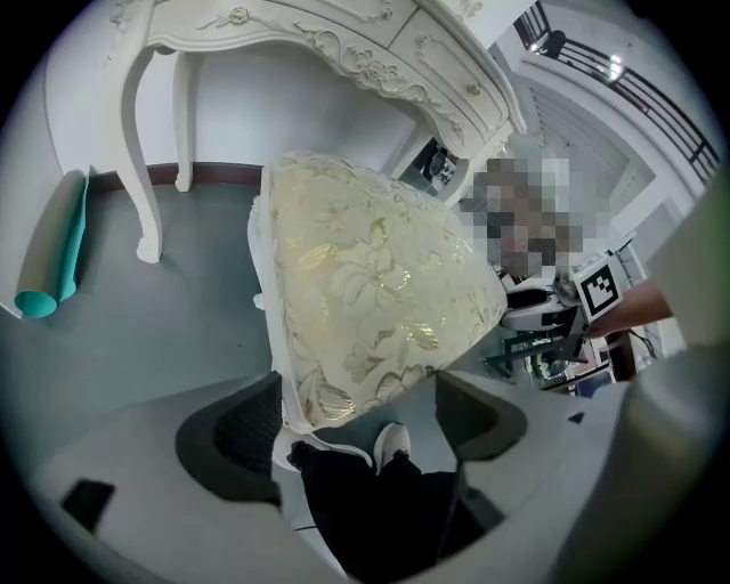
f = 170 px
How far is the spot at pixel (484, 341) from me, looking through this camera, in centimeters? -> Approximately 105 centimeters
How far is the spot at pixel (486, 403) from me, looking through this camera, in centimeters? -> Approximately 6 centimeters
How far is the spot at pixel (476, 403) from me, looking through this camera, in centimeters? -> Approximately 6 centimeters
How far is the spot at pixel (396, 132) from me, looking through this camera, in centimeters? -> Approximately 64 centimeters
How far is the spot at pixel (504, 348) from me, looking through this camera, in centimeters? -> Approximately 114 centimeters
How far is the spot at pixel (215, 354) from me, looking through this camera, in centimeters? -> Approximately 35 centimeters
